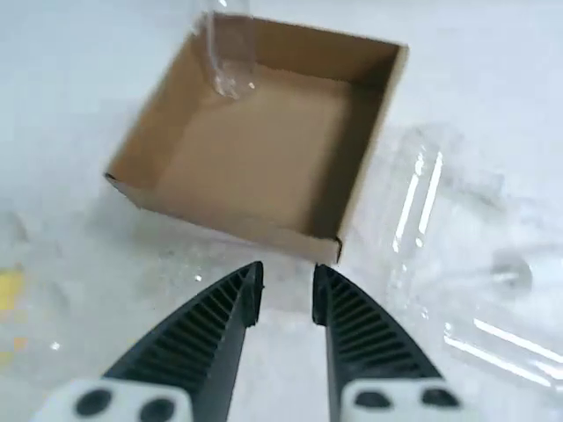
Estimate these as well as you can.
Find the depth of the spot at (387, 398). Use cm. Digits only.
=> 7.3
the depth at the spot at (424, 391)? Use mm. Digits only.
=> 75
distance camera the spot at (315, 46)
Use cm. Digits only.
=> 34.4
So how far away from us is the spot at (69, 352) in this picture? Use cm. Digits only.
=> 27.4
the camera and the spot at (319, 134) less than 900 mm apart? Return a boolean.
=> True
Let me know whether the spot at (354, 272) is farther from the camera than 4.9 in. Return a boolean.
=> True
